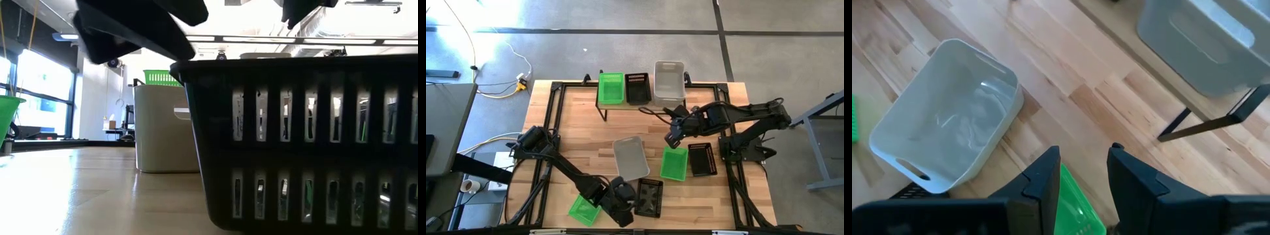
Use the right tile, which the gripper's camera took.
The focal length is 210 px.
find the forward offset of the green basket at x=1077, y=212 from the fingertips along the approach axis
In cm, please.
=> 16.4 centimeters
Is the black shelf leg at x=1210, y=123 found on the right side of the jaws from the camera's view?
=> yep
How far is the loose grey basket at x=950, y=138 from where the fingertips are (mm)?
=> 327 millimeters
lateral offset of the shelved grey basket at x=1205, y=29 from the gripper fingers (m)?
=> right: 0.095 meters
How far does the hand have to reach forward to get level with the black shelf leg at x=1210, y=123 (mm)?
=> 106 millimeters
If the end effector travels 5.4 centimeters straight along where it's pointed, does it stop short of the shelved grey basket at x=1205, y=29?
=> yep
